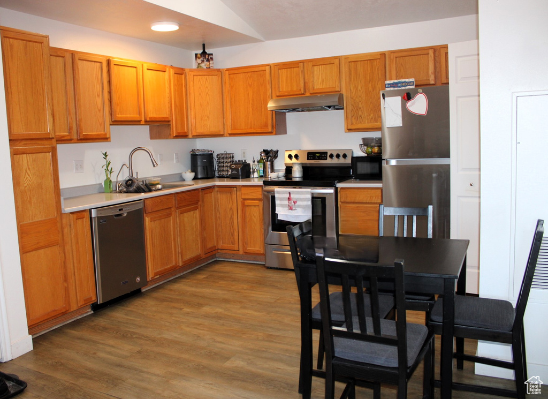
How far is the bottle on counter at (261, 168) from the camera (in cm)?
521.5
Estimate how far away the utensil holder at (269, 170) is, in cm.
521.9
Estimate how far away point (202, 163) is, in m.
5.445
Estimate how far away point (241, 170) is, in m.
5.203
